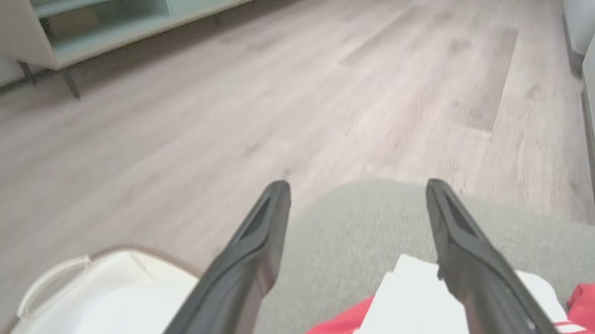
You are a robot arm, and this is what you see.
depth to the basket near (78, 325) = 591 millimetres
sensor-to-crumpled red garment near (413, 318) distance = 209 millimetres
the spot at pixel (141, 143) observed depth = 1233 millimetres
